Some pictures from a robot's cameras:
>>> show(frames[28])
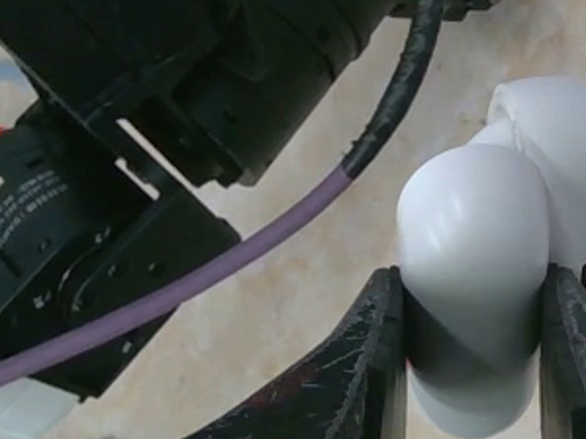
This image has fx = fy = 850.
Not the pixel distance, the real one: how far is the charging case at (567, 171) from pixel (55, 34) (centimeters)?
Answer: 17.0 cm.
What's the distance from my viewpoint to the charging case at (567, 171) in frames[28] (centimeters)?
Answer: 13.0 cm.
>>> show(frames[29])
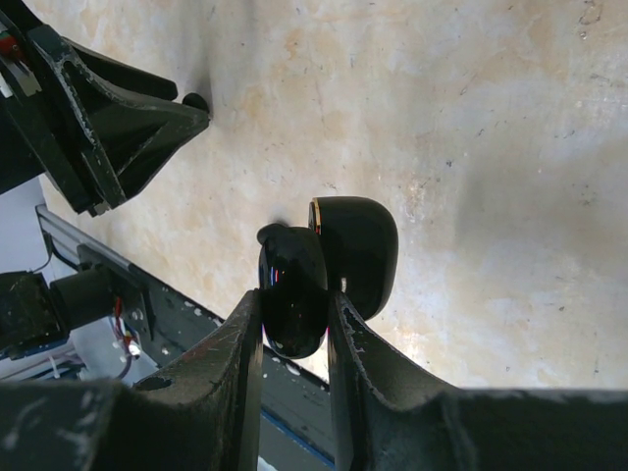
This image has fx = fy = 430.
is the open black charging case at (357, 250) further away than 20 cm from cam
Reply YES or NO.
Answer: NO.
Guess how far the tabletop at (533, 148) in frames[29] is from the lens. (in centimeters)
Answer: 15.5 cm.
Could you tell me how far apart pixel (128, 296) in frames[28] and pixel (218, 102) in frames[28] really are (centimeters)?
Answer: 6.8 cm.
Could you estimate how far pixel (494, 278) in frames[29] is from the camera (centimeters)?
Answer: 18.0 cm.
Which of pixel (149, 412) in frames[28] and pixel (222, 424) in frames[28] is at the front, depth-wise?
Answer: Pixel (222, 424) in frames[28].
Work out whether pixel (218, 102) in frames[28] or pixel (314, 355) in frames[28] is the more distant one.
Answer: Pixel (218, 102) in frames[28].
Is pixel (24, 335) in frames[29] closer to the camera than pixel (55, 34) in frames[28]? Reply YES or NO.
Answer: NO.
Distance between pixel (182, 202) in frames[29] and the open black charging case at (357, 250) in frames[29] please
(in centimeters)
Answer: 25.1 cm.
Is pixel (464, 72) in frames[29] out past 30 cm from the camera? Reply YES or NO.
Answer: NO.
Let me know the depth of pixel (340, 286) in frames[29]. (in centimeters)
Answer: 13.7 cm.
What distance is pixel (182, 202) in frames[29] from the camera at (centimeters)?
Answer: 35.3 cm.
